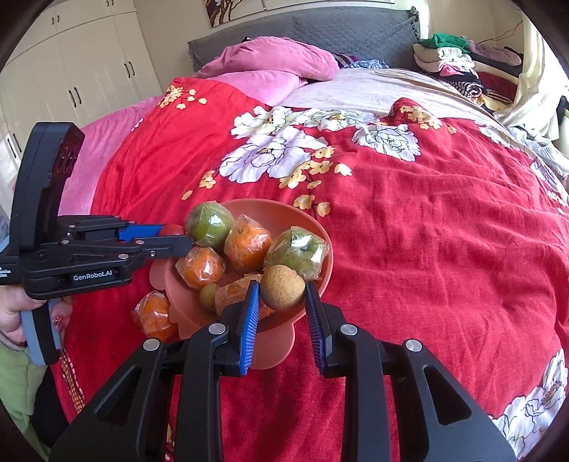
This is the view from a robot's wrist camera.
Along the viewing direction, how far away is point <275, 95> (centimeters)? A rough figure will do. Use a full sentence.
The camera depth at point <275, 95> is 54 cm.
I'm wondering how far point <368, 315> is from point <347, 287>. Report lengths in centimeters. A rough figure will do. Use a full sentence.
The vector from point <347, 287> to point <368, 315> has a length of 3 cm.
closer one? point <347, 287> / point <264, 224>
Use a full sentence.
In this photo, of point <347, 287> and point <264, 224>, the one closer to the camera is point <347, 287>.
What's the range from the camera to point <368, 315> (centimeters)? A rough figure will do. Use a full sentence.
Point <368, 315> has a depth from the camera of 13 cm.
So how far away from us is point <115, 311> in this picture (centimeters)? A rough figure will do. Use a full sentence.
Point <115, 311> sits 17 cm from the camera.
